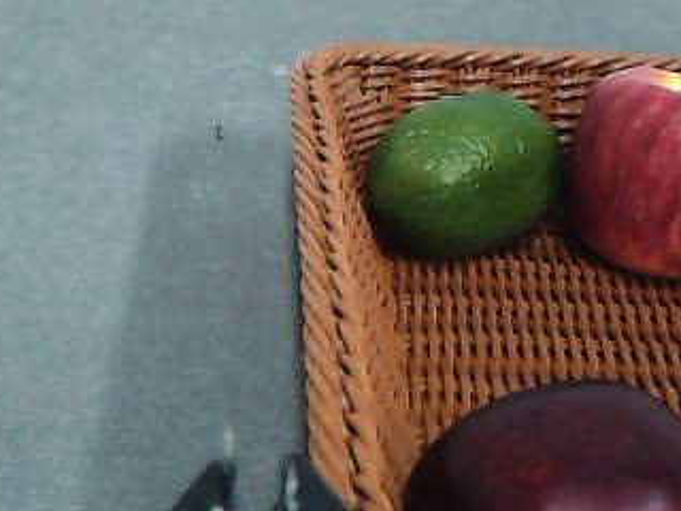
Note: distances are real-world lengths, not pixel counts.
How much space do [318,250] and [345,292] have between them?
0.024 meters

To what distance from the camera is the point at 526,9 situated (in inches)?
26.05

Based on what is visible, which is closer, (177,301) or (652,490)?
(652,490)

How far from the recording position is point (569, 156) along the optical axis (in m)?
0.364

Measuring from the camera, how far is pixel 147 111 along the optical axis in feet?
1.586

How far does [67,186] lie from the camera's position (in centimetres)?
41.3

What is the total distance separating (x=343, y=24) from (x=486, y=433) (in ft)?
1.467

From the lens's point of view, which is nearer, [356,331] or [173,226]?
[356,331]

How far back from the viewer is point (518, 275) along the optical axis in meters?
0.362

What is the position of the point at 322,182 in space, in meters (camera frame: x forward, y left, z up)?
(0.300, 0.006, 0.023)

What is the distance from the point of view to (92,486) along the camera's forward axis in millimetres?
272

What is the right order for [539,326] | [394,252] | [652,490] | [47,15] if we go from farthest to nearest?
[47,15] > [394,252] > [539,326] > [652,490]

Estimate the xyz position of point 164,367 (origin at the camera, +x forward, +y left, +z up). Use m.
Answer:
(0.319, 0.059, -0.037)

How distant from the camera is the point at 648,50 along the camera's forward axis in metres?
0.609

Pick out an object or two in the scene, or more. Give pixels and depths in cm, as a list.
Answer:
- apple [677,167]: 32.8 cm

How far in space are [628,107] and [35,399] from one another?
220 millimetres

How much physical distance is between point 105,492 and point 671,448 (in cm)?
15.3

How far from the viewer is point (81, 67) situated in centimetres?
52.7
